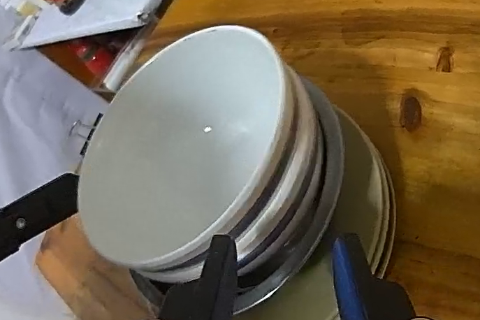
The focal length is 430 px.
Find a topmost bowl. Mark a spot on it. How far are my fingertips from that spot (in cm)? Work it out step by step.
Where the fingertips would meet: at (283, 254), depth ≈ 12.9 cm
Topmost bowl: at (185, 148), depth ≈ 20.1 cm
Forward = object depth - fingertip depth = 20.1 - 12.9 = 7.2 cm
Right of the fingertips ≈ -4.6 cm
Down from the fingertips ≈ -3.1 cm
Straight-line distance = sqrt(forward^2 + right^2 + down^2) = sqrt(7.2^2 + (-4.6)^2 + (-3.1)^2) = 9.1 cm
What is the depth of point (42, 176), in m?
1.11
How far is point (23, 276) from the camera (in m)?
1.05
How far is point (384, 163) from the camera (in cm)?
21.3
